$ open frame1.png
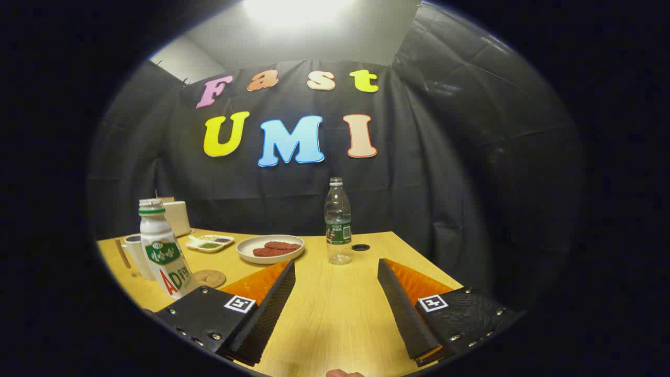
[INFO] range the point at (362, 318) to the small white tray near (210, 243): 51.3 cm.
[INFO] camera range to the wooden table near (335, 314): 18.0 cm.
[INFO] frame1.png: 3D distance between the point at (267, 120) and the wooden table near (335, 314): 89.1 cm.
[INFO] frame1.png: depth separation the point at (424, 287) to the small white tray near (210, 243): 33.5 cm.
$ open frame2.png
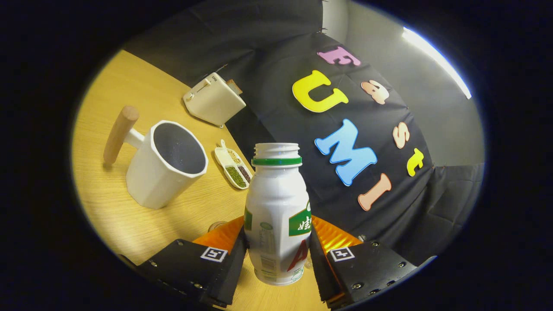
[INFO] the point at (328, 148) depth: 66.2 cm.
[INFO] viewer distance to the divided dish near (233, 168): 39.0 cm.
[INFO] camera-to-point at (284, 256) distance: 9.6 cm.
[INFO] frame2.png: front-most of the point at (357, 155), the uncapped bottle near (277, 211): The uncapped bottle near (277, 211).
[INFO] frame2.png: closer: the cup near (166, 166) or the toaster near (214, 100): The cup.
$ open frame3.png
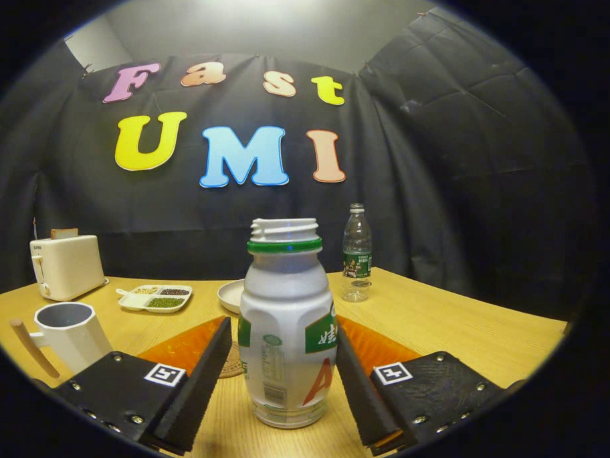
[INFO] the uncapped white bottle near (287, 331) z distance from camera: 9.4 cm.
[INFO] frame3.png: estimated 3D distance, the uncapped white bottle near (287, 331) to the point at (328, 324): 2.3 cm.
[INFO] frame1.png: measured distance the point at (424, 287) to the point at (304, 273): 28.4 cm.
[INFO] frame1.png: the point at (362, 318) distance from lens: 16.8 cm.
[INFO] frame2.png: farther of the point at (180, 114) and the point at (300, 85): The point at (300, 85).
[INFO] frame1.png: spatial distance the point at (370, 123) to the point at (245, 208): 75.5 cm.
